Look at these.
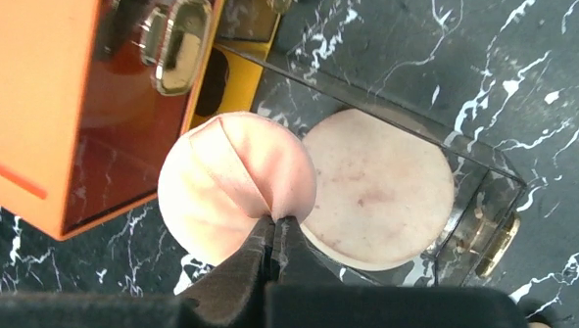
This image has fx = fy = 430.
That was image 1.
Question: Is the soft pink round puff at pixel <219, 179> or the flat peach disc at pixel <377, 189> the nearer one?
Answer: Closer: the soft pink round puff

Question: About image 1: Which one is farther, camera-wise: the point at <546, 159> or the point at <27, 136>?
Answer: I'd go with the point at <546, 159>.

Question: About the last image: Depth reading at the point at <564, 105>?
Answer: It's 22.0 centimeters away.

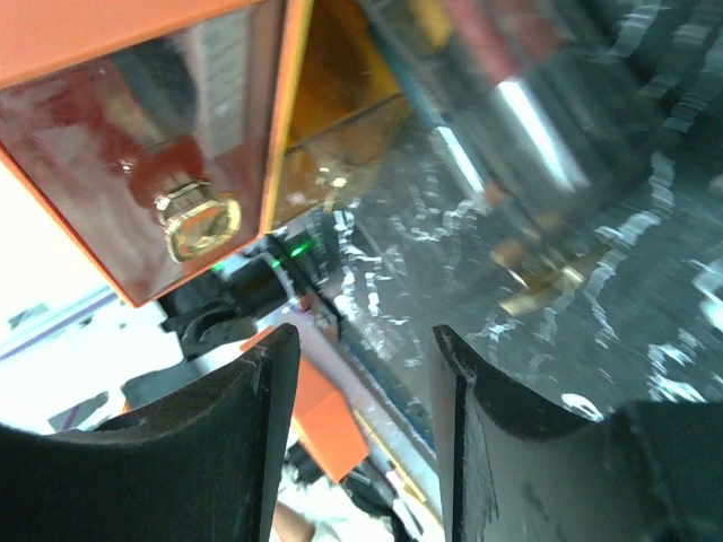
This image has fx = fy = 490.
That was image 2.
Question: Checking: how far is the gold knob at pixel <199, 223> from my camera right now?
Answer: Maybe 16.6 centimeters.

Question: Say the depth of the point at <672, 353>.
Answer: Depth: 17.8 centimeters.

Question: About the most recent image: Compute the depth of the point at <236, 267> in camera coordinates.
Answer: Depth: 55.2 centimeters.

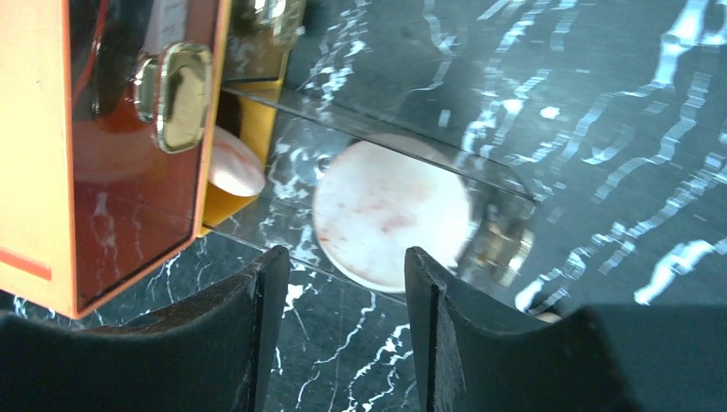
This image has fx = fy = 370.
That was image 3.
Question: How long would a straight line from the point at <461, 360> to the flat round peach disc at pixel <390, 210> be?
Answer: Straight line: 14.5 centimeters.

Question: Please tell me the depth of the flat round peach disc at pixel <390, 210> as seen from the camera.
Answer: Approximately 20.7 centimeters.

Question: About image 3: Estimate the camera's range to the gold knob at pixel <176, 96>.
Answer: The depth is 12.6 centimeters.

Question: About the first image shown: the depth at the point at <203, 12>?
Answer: I'd estimate 16.4 centimeters.

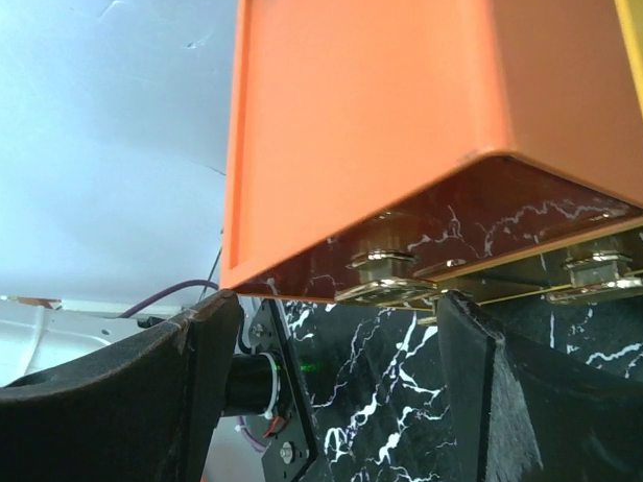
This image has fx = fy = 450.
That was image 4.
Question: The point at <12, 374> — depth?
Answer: I'd say 35.0 centimeters.

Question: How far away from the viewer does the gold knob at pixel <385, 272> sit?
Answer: 15.1 centimeters or so.

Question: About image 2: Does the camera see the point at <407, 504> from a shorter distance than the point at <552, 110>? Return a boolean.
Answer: False

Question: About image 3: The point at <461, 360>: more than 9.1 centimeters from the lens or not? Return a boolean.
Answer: False

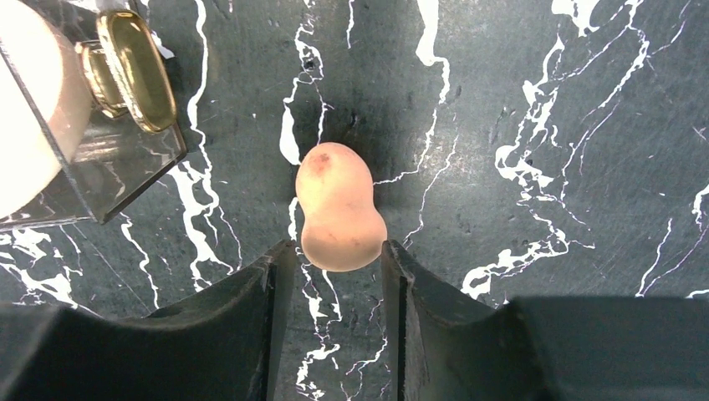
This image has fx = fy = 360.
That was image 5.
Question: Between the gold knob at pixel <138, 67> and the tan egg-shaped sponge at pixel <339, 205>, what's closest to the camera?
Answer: The gold knob is closer to the camera.

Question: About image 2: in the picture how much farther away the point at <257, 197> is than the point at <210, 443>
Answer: My estimate is 13.4 centimeters.

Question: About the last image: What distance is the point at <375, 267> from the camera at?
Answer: Its depth is about 19.7 centimeters.

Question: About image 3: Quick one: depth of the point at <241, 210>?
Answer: About 27.7 centimeters from the camera.

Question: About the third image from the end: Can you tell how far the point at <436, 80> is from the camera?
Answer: Looks like 21.9 centimeters.

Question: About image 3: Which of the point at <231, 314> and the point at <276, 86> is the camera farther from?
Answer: The farther one is the point at <276, 86>.

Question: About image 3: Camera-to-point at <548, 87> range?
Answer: That's 20.8 centimeters.

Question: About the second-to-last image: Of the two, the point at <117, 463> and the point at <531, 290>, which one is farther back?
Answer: That's the point at <531, 290>.

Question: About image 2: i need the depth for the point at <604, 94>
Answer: The point at <604, 94> sits about 14.8 centimeters away.

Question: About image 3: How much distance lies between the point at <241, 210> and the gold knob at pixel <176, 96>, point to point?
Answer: The distance is about 15.8 centimeters.

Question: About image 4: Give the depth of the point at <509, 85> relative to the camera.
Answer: About 8.9 centimeters.

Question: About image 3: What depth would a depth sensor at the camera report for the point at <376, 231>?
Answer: 20.3 centimeters.

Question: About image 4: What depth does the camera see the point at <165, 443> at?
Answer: Approximately 9.6 centimeters.

